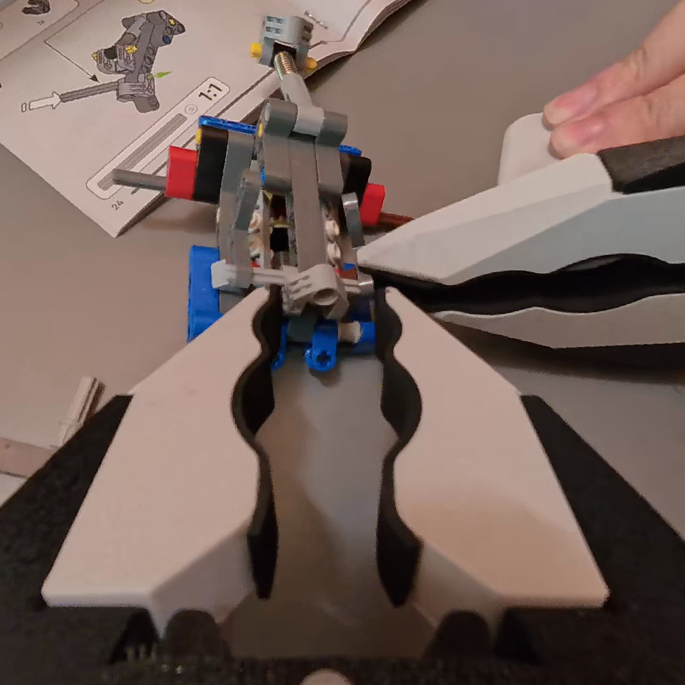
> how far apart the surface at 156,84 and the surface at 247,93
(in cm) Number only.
3.3
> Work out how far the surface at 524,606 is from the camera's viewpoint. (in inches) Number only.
2.5
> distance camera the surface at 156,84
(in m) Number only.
0.191
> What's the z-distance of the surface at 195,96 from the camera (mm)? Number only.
191
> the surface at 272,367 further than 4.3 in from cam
Yes
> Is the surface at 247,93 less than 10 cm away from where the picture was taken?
No
